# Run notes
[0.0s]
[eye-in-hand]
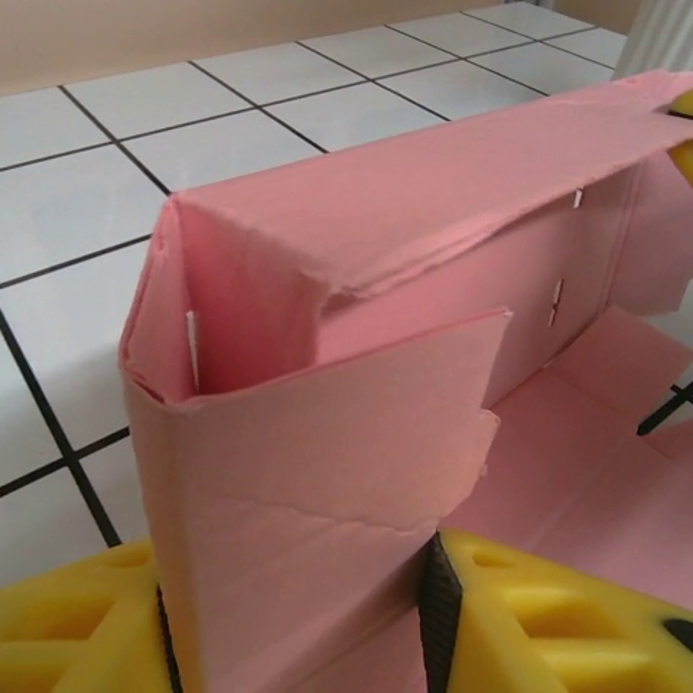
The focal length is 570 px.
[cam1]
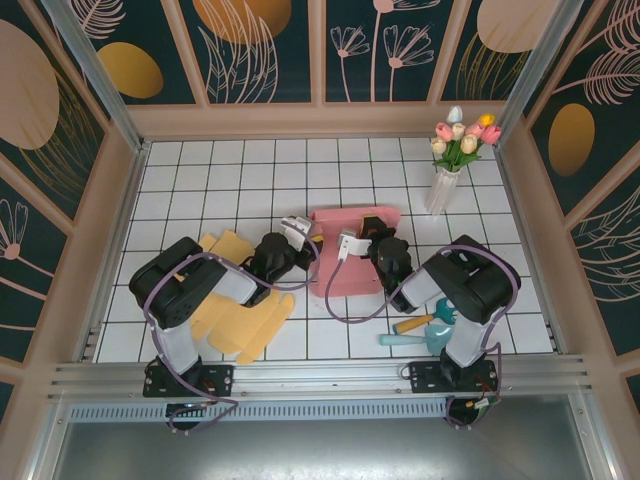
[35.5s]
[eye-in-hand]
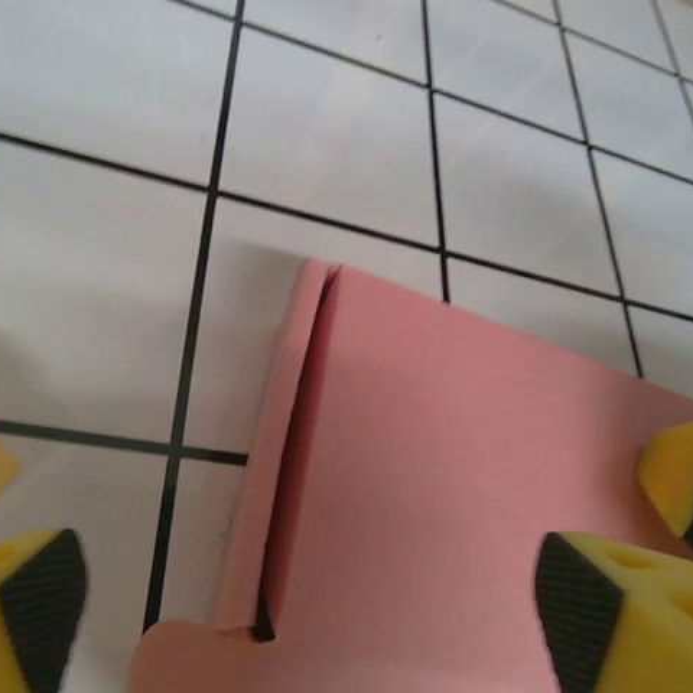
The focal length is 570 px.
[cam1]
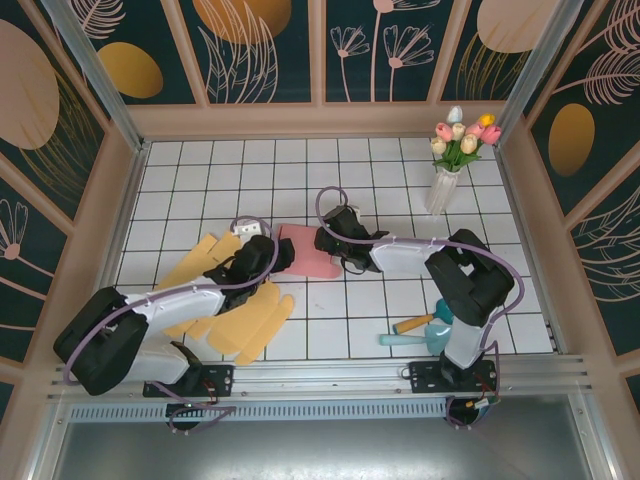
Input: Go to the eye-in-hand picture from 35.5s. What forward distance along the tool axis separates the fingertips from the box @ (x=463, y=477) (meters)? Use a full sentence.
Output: Measured along the approach axis, the fingertips are short of the box @ (x=463, y=477) by 0.06 m.
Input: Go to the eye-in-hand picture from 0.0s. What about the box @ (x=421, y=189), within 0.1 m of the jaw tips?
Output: yes
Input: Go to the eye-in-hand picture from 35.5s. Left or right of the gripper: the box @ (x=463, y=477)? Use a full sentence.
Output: To line up with the box @ (x=463, y=477), the gripper must shift right.
